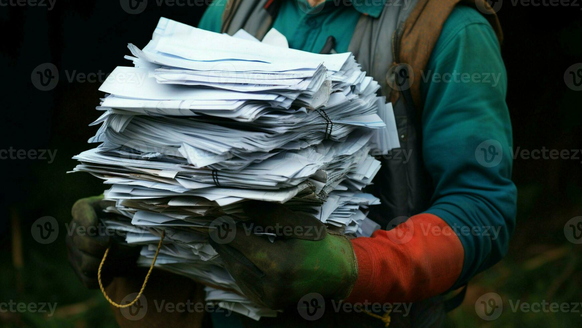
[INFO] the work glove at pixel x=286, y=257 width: 11.4 centimetres
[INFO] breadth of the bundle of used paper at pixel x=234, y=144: 36.0 centimetres
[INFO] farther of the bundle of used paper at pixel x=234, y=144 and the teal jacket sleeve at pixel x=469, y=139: the teal jacket sleeve
